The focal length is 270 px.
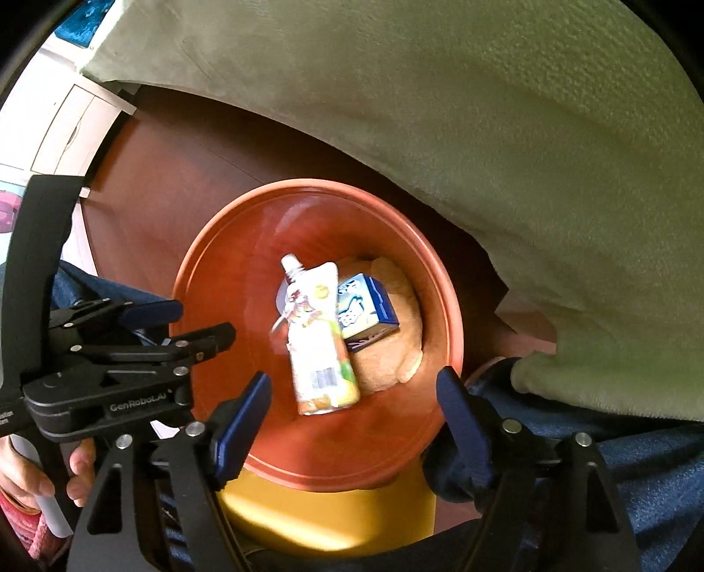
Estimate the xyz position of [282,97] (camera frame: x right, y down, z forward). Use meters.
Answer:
(-0.055, -0.161, 0.158)

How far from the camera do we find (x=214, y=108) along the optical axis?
1.741 ft

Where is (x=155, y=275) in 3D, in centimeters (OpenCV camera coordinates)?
(-51.4, -8.1, 56.1)

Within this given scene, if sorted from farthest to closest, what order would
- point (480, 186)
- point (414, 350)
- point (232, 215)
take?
point (414, 350)
point (232, 215)
point (480, 186)

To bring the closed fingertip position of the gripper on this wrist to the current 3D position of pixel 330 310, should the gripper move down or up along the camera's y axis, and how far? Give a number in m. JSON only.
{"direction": "up", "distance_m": 0.033}

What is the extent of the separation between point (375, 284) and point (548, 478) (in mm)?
212

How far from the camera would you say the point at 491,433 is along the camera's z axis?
0.232 feet

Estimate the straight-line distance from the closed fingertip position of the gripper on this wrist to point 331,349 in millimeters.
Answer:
114

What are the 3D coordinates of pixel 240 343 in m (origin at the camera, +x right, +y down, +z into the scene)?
(-0.121, 0.039, 0.269)

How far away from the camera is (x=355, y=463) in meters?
0.185

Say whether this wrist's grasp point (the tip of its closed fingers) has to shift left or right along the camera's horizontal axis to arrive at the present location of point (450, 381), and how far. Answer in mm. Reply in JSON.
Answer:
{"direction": "right", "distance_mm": 39}

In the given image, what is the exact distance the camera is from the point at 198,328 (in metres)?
0.227

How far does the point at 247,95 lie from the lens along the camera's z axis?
7.31 inches

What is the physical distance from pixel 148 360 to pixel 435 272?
146mm

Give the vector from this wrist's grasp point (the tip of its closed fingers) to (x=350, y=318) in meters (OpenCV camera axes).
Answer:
(-0.004, -0.026, 0.119)

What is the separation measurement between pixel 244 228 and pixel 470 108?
0.200 meters

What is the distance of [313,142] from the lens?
0.440 m

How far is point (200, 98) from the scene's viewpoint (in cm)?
55.7

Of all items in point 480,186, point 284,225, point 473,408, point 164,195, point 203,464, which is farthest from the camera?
point 164,195

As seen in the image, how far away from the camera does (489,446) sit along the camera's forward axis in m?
0.065

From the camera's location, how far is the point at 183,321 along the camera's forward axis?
0.206m

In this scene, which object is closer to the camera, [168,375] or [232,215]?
[168,375]

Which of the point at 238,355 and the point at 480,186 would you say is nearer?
the point at 480,186

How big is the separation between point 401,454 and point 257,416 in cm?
10.9

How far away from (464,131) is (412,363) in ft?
0.782

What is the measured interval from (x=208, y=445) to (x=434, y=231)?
40.4 cm

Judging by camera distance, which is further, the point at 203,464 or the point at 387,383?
the point at 387,383
